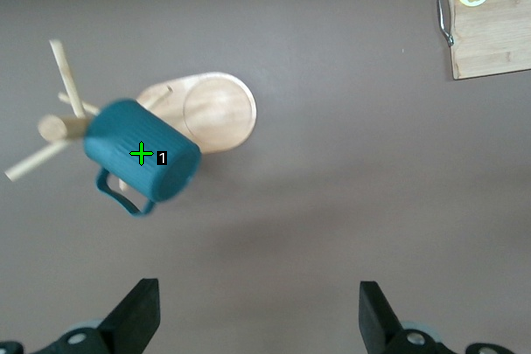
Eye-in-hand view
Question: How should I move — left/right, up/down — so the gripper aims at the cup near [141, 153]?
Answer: The move is 13.2 centimeters left and 5.1 centimeters up.

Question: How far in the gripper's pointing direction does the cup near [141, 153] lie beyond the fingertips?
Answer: Roughly 18.1 centimeters.

